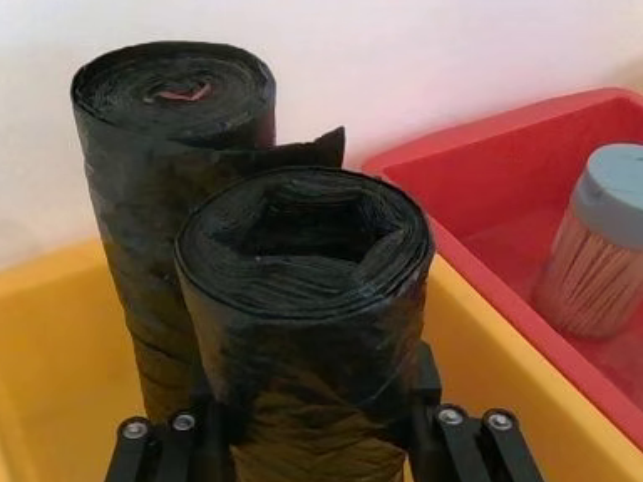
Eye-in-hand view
Compute the depth difference, the point at (108,275) minus the garbage bag @ (305,315). Report lengths in centimetres. Leave out the unit.
13.6
Compute the depth difference, the point at (628,156) minus the point at (123,208). Report lengths in centimetres. Leave out the unit.
15.1
Compute the depth difference, the point at (195,67) minus the point at (404,295). Report lengths in centimetres. Leave out the unit.
4.6
Compute the depth difference, the point at (406,87) minus the point at (252,57). Report lengths in centimetres. Leave out the unit.
14.4
